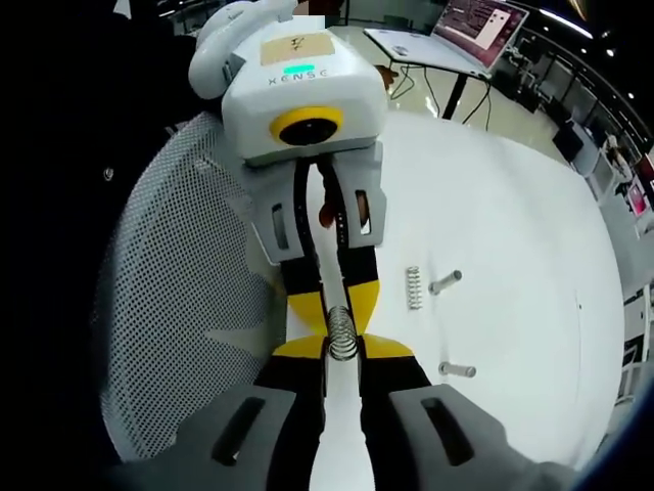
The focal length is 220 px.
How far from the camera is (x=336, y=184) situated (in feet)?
0.414

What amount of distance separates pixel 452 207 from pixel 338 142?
0.272 meters

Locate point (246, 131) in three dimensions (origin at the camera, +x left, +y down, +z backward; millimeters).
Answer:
(32, -40, -67)

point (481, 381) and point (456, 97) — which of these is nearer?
point (481, 381)

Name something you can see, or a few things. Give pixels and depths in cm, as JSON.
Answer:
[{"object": "short grey word", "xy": [295, 77], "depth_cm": 5.3}]

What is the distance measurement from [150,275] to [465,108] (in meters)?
2.764

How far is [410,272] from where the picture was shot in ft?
0.828

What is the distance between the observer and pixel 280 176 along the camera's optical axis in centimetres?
11.4

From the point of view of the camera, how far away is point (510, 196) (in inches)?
12.84

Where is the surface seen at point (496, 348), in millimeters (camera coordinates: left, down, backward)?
(-218, 143, -207)

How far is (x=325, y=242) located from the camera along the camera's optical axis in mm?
274

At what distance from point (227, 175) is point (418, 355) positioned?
289 millimetres

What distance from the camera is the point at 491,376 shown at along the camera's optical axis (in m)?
0.189

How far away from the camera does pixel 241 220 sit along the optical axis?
22.5cm

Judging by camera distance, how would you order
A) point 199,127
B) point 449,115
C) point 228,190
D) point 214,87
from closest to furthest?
1. point 214,87
2. point 199,127
3. point 228,190
4. point 449,115

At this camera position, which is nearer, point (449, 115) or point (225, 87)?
point (225, 87)

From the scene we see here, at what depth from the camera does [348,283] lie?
134 mm

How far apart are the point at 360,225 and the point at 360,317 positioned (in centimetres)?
6.0
